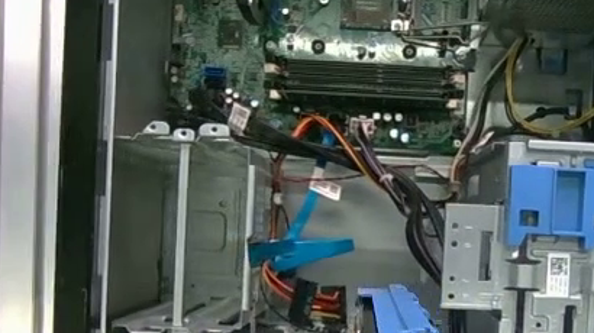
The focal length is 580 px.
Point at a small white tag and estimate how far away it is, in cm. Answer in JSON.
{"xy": [554, 270], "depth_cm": 33.1}
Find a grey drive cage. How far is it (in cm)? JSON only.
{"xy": [590, 313], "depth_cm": 33.3}
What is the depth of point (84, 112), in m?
0.316
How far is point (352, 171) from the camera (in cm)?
43.8
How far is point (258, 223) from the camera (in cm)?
36.8
